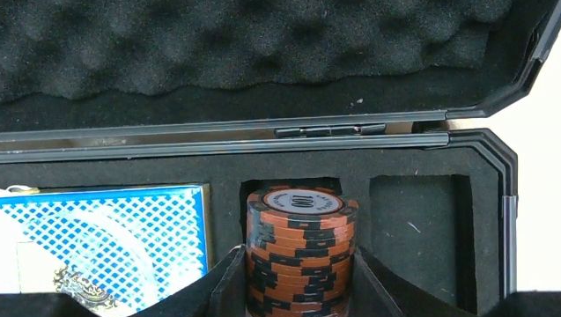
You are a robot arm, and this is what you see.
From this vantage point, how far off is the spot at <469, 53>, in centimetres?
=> 13.6 cm
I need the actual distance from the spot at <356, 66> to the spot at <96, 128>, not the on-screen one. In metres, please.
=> 0.104 m
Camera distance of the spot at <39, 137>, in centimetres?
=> 15.8 cm
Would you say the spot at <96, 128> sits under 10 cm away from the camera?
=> no
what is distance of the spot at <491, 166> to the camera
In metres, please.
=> 0.143 m
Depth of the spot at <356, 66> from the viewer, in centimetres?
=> 14.7 cm
